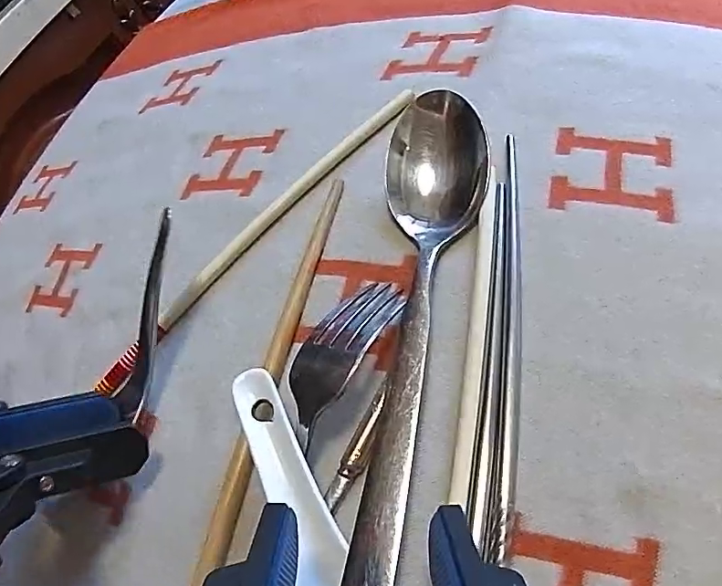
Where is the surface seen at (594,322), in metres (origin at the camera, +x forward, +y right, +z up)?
(0.162, 0.072, -0.007)

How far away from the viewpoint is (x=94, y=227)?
28.7cm

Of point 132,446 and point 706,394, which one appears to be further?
point 132,446

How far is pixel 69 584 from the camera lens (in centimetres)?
17.1

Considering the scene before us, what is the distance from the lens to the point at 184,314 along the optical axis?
222 mm

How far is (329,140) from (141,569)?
19.5 centimetres

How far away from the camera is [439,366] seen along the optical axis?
0.171 metres

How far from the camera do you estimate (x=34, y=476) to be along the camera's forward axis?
14.0 cm

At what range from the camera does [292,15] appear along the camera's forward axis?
347mm

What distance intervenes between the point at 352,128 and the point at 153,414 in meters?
0.151

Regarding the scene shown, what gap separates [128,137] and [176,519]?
255 millimetres

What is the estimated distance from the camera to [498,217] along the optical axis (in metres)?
0.193

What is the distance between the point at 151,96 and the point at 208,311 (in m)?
0.217

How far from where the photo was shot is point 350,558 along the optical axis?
13.8 cm

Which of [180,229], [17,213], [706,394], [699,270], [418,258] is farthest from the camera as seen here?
[17,213]

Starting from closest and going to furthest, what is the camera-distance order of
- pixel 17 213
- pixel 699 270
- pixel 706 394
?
pixel 706 394
pixel 699 270
pixel 17 213

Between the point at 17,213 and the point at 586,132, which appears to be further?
the point at 17,213

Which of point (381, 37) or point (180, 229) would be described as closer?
point (180, 229)

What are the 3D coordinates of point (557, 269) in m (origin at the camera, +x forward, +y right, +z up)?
(0.176, 0.064, 0.009)

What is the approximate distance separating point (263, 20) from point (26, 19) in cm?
25.0

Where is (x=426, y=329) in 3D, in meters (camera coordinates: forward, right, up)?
(0.177, 0.021, -0.012)

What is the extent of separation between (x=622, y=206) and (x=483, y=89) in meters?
0.090

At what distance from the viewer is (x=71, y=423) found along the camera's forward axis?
179mm
